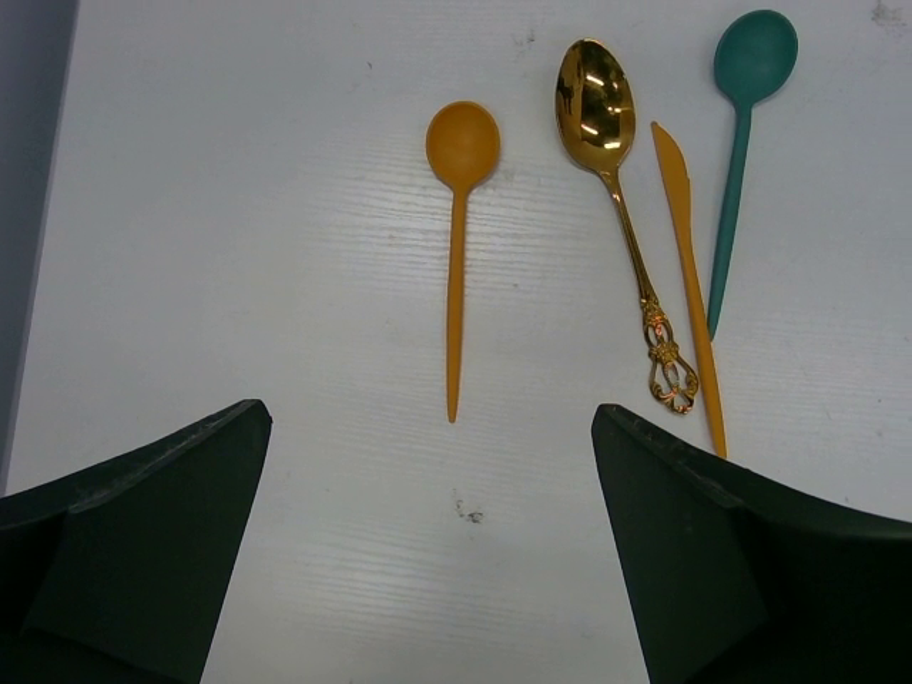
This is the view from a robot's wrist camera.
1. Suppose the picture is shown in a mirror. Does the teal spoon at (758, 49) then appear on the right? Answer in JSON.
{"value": "no"}
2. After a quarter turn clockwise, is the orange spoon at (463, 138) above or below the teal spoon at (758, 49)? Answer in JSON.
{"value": "above"}
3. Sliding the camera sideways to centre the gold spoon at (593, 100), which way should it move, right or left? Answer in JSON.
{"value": "right"}
